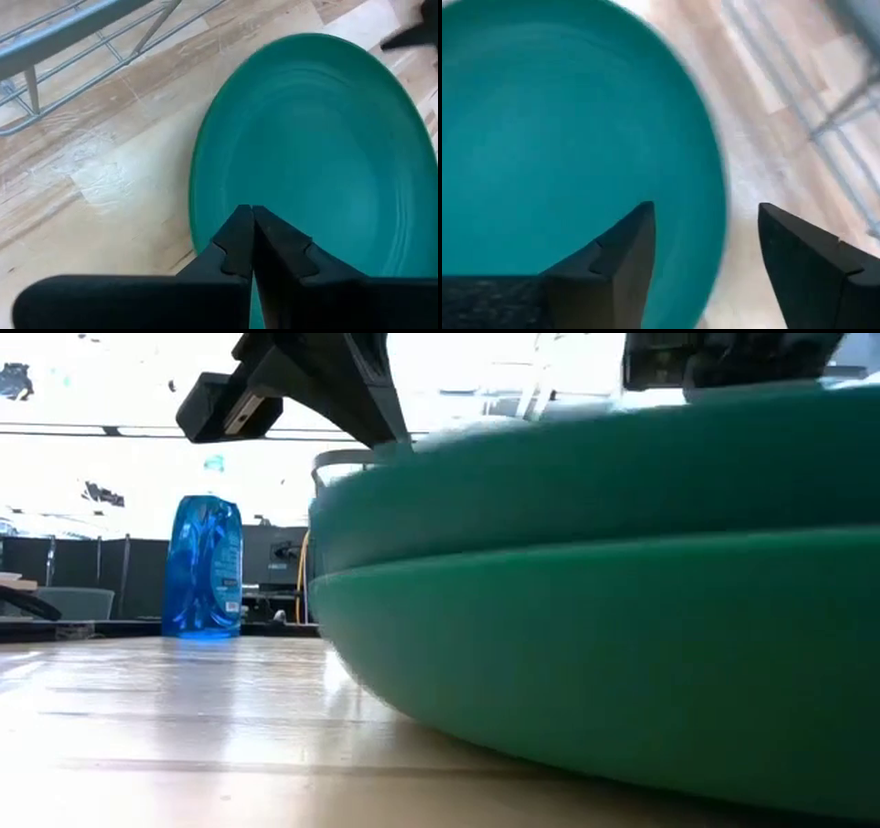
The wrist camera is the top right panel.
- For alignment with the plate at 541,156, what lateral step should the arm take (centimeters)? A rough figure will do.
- Left by 10 cm.
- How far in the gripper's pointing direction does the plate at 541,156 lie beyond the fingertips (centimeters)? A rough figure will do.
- 9 cm.
